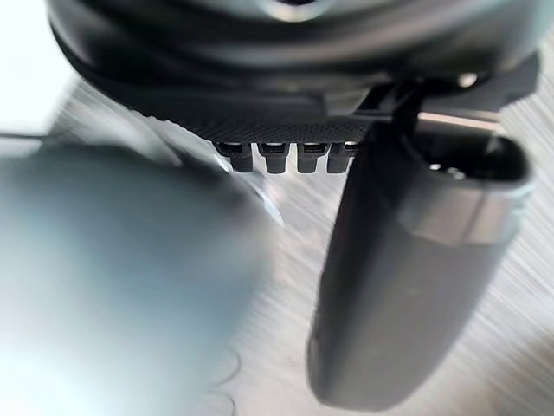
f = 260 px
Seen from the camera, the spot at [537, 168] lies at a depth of 26.4 inches.
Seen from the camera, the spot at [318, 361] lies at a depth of 3.0 inches.
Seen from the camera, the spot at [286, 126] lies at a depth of 2.3 inches.
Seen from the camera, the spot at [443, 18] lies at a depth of 1.4 inches.
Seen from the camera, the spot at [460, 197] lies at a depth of 1.5 inches.
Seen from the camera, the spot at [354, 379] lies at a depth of 2.6 inches.
